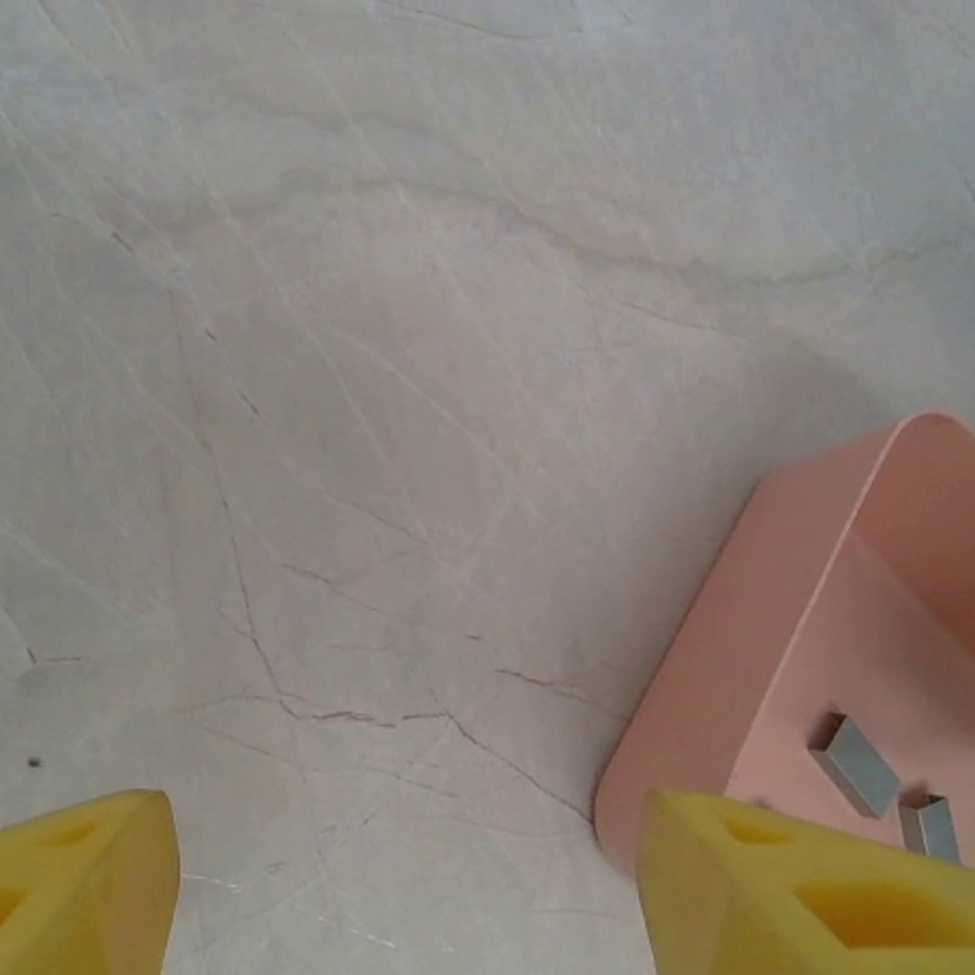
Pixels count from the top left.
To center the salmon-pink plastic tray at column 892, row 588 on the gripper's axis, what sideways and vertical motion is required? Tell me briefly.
You'd move 139 millimetres to the right and 50 millimetres down.
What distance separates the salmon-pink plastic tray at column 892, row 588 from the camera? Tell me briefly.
237 millimetres.
